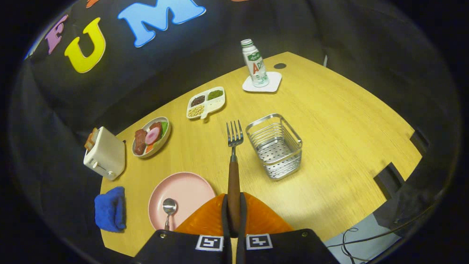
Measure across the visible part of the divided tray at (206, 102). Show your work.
Actual size ~ 15.6 cm
Edge pixels: (186, 112), (225, 95)
Size in pixels = sqrt((225 - 186)**2 + (112 - 95)**2) = 43 px
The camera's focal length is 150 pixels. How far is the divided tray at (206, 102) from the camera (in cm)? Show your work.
Distance from the camera = focal length * actual size / size in pixels = 150 * 15.6 / 43 = 54.4 cm
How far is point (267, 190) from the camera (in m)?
0.275
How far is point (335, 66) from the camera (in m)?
0.560
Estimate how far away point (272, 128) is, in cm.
31.8
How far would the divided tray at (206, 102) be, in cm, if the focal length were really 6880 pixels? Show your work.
Distance from the camera = focal length * actual size / size in pixels = 6880 * 15.6 / 43 = 2496.0 cm
